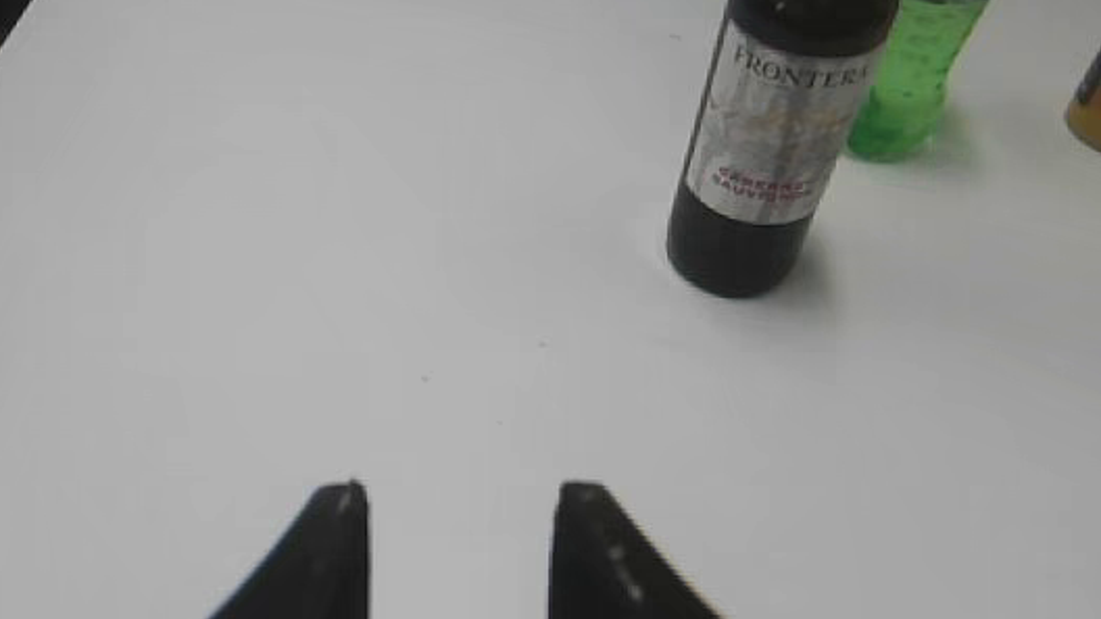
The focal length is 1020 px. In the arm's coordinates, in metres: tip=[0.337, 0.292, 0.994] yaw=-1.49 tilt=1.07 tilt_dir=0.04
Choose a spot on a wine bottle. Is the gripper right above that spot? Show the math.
Wine bottle: pixel (785, 92)
Spot straight below the gripper: below the picture
Gap right in the picture: about 0.129 m
Gap up in the picture: about 0.243 m
Picture right, in the arm's axes = (cos(yaw), sin(yaw)) = (cos(-1.49), sin(-1.49)) = (0.081, -0.997)
Picture up, in the arm's axes = (-sin(yaw), cos(yaw)) = (0.997, 0.081)
Move = gap right * picture right + gap up * picture up = 0.129 * (0.081, -0.997) + 0.243 * (0.997, 0.081) = (0.253, -0.109) m
Target = tip + move = (0.337, 0.292) + (0.253, -0.109) = (0.590, 0.183) m
Length of the move = sqrt(0.253^2 + (-0.109)^2) = 0.275 m
Lined up (within 0.02 m)? 0.275 >= 0.02, so no
